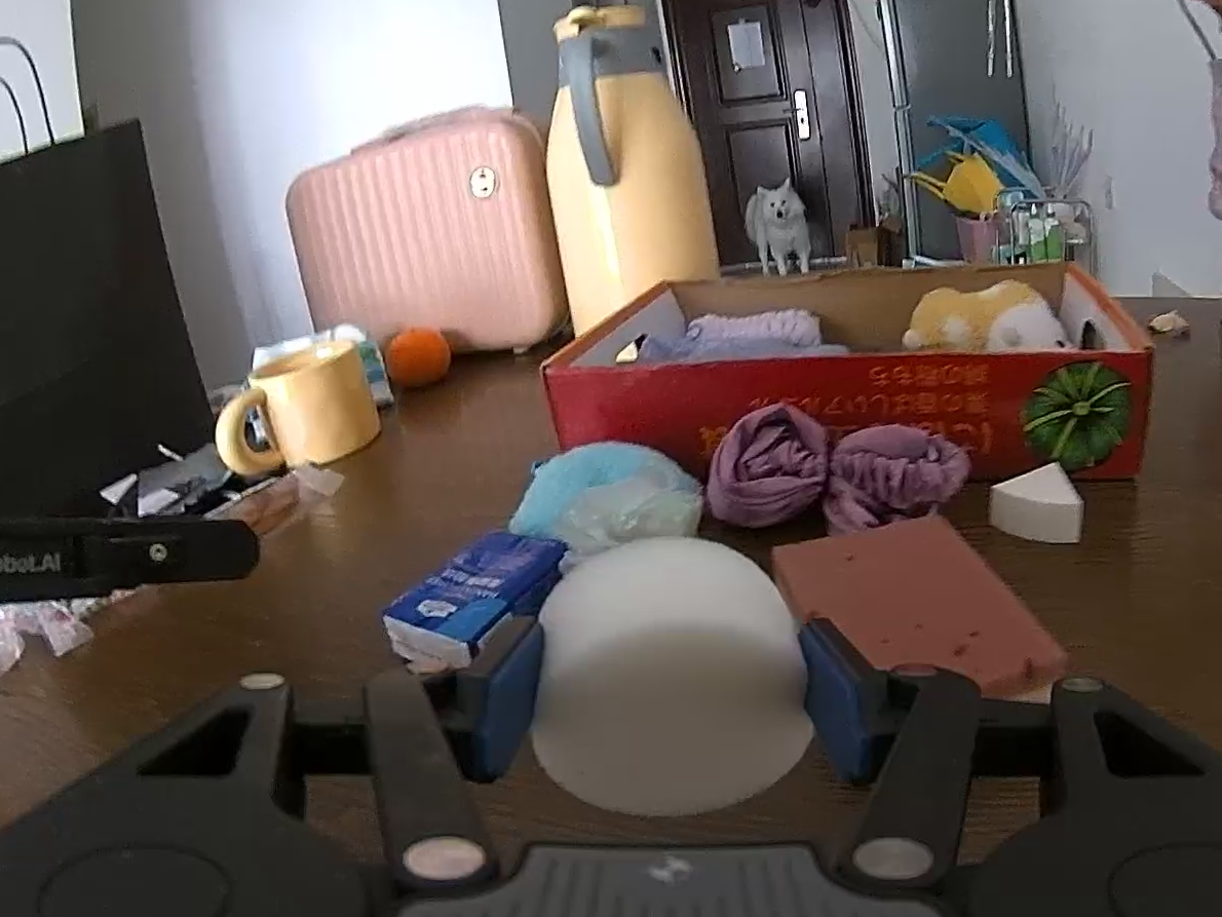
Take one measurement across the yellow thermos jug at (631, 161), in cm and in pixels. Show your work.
Physical span: about 13.2 cm
Endpoints: (546, 177), (699, 149)
Span in pixels = sqrt((699 - 546)^2 + (177 - 149)^2) = 156 px
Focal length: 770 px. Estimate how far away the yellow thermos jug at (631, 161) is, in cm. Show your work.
Depth = focal length * physical span / span in pixels = 770 * 13.2 / 156 = 65.2 cm
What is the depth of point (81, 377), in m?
0.492
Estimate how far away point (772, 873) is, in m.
0.054
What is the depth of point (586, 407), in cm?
42.1
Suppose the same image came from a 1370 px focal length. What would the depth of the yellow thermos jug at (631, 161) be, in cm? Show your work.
Depth = focal length * physical span / span in pixels = 1370 * 13.2 / 156 = 115.9 cm
